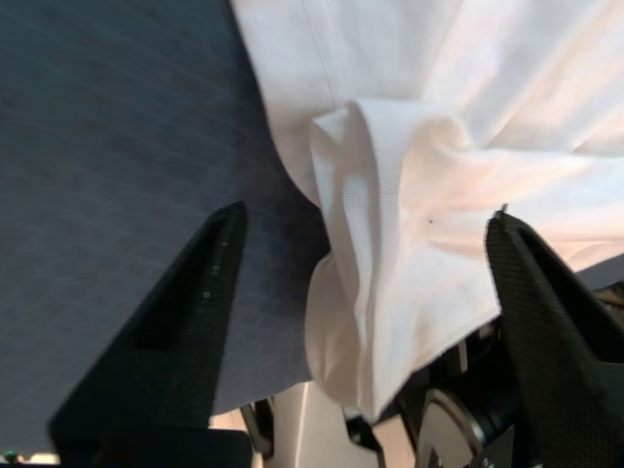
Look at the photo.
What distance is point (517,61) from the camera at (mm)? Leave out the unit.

152

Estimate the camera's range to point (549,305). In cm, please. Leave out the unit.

8.5

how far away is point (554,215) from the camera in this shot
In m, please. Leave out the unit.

0.167

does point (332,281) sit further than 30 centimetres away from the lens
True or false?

false

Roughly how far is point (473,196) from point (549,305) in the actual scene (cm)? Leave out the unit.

7.6

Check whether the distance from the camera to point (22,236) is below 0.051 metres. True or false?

false

